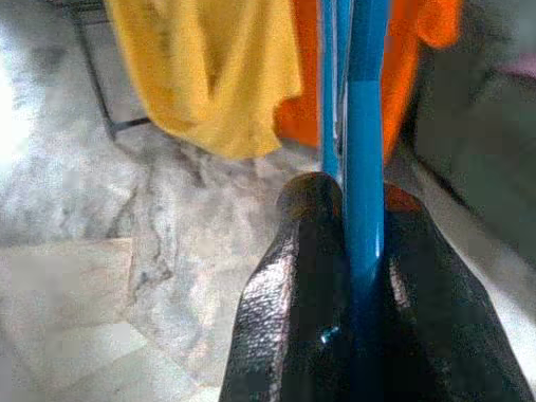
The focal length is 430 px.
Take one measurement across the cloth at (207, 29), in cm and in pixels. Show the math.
Physical size ≈ 31.3 cm
Edge pixels: (121, 45), (290, 15)
Size in pixels = √((290 − 121)² + (45 − 15)²) = 172 px
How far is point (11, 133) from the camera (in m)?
1.05
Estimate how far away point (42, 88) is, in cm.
120.1
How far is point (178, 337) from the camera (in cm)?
78.9
